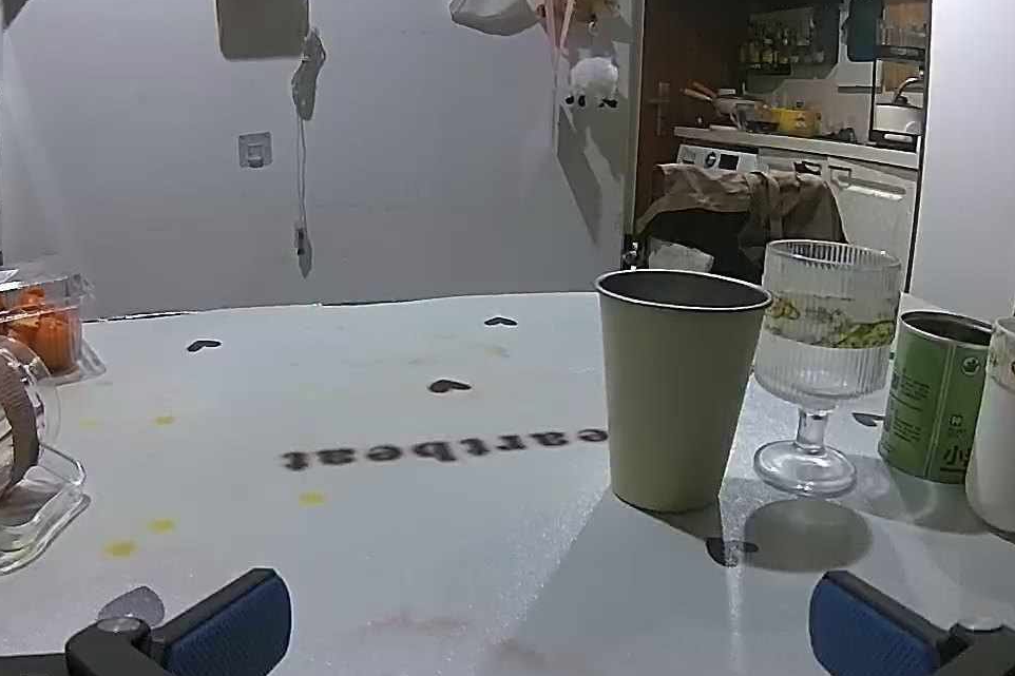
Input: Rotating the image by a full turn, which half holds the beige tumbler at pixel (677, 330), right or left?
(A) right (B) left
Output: A
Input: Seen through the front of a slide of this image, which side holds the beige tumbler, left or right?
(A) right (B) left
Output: A
